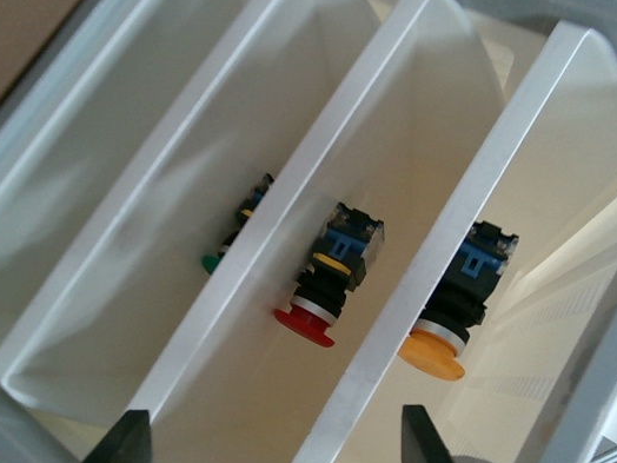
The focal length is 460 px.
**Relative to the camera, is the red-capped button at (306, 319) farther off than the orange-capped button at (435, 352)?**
Yes.

